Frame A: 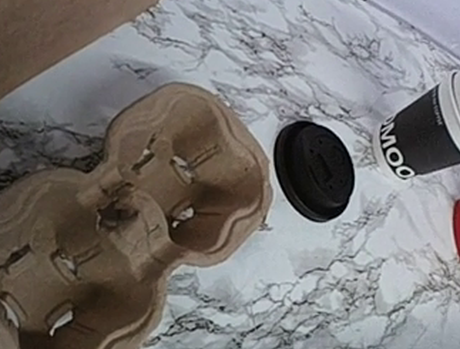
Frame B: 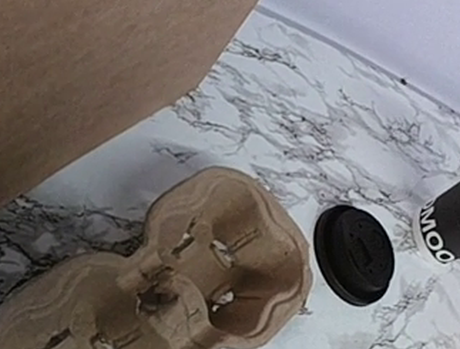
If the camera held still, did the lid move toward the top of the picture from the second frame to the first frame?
yes
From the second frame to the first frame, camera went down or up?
down
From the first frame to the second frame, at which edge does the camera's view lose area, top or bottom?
bottom
